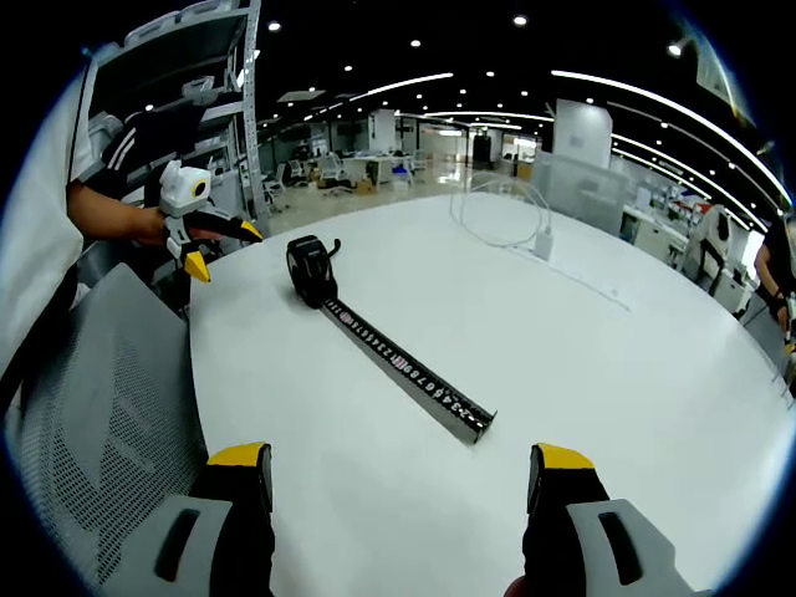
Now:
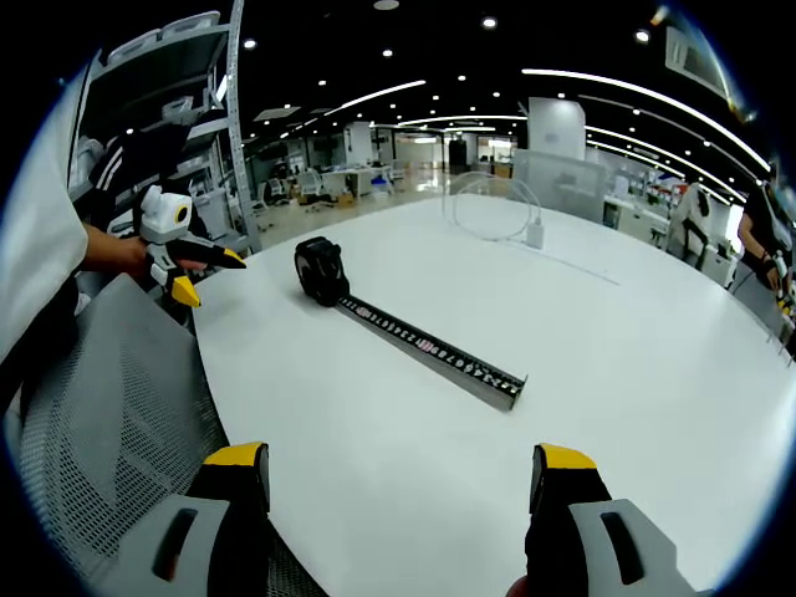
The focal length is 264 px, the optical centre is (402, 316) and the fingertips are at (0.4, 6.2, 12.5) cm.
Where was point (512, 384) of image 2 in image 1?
[479, 417]
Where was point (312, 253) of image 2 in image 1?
[301, 253]
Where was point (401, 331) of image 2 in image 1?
[378, 343]
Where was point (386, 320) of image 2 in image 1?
[366, 329]
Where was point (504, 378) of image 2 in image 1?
[473, 410]
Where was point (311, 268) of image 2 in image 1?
[299, 267]
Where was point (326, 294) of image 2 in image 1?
[312, 295]
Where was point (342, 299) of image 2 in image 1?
[329, 301]
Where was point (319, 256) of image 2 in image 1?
[306, 257]
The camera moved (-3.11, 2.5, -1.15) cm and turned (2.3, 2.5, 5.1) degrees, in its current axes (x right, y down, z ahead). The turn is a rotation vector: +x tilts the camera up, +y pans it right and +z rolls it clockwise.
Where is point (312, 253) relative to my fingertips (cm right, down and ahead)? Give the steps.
Same point in image 1: (301, 253)
Lens distortion: too large to triangulate
Depth by eye ≈ 31.5 cm
Right of the camera ≈ -11.3 cm
Down from the camera ≈ -8.0 cm
From the fingertips = (right, down, depth) - fingertips = (-11.3, -8.0, 31.5) - (0.4, 6.2, 12.5) = (-11.7, -14.2, 19.0) cm
Between the fingers? no
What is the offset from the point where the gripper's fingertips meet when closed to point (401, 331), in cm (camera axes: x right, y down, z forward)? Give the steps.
Same point in image 1: (378, 343)
Lens distortion: small
Without the rotation = (378, 343) rotated by (-2.3, -2.5, -5.1) degrees = (369, 356)
Parallax in x = 369 - 401 = -32 px
Pixels from centre = 369 - 402 = -33 px
Depth = (focal length * move right - pixels from centre * move ahead) / parallax = (264 * (-3.11) - (-33) * (-1.15)) / (-32) = (-821.04 - 37.95) / (-32) = -858.99 / (-32) = 26.8 cm
Right of the camera = (x - centre x) * depth / focal length = (401 - 402) * 26.8 / 264 = -0.1 cm
Down from the camera = (y - centre y) * depth / focal length = (331 - 316) * 26.8 / 264 = 1.5 cm
From the fingertips = (right, down, depth) - fingertips = (-0.1, 1.5, 26.8) - (0.4, 6.2, 12.5) = (-0.5, -4.7, 14.3) cm
Between the fingers? no
